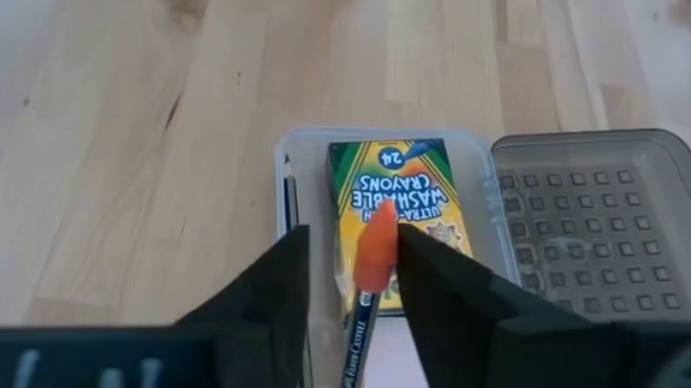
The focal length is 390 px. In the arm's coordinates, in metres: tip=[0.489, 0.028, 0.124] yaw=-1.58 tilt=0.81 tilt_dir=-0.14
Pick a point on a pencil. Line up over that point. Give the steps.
Pencil: at (291, 192)
Going straight down, the gripper lands at: (356, 245)
Offset right in the image ≈ -0.011 m
Offset up in the image ≈ 0.069 m
Image right, in the arm's axes = (cos(yaw), sin(yaw)) = (cos(-1.58), sin(-1.58)) = (-0.009, -1.000)
Image up, in the arm's axes = (-sin(yaw), cos(yaw)) = (1.000, -0.009)
Move = offset right * image right + offset up * image up = -0.011 * (-0.009, -1.000) + 0.069 * (1.000, -0.009) = (0.069, 0.010) m
New position = tip + move = (0.489, 0.028) + (0.069, 0.010) = (0.558, 0.038) m
Distance to move = sqrt(0.069^2 + 0.010^2) = 0.070 m
Lined up before the move (within 0.02 m)? 0.070 >= 0.02, so no
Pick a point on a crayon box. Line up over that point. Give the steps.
Crayon box: at (398, 169)
Going straight down, the gripper lands at: (356, 245)
Offset right in the image ≈ 0.049 m
Offset up in the image ≈ 0.074 m
Image right, in the arm's axes = (cos(yaw), sin(yaw)) = (cos(-1.58), sin(-1.58)) = (-0.009, -1.000)
Image up, in the arm's axes = (-sin(yaw), cos(yaw)) = (1.000, -0.009)
Move = offset right * image right + offset up * image up = 0.049 * (-0.009, -1.000) + 0.074 * (1.000, -0.009) = (0.074, -0.050) m
New position = tip + move = (0.489, 0.028) + (0.074, -0.050) = (0.563, -0.022) m
Distance to move = sqrt(0.074^2 + (-0.050)^2) = 0.089 m
Lined up before the move (within 0.02 m)? 0.089 >= 0.02, so no
